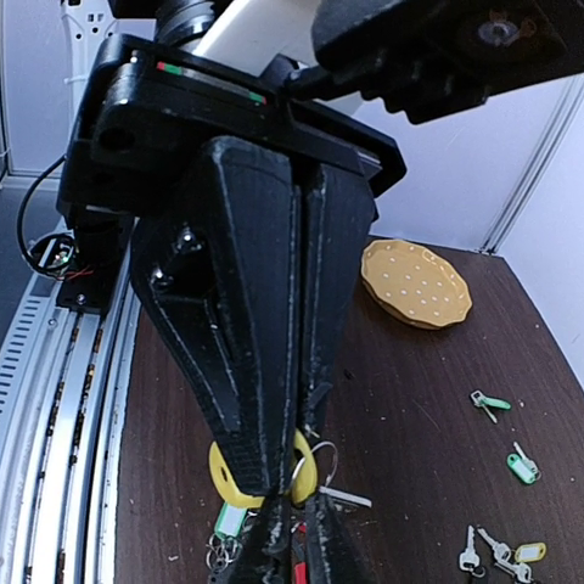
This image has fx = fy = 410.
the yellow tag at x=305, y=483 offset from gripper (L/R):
Right 0.002 m
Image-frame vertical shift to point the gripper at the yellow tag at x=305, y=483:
Up
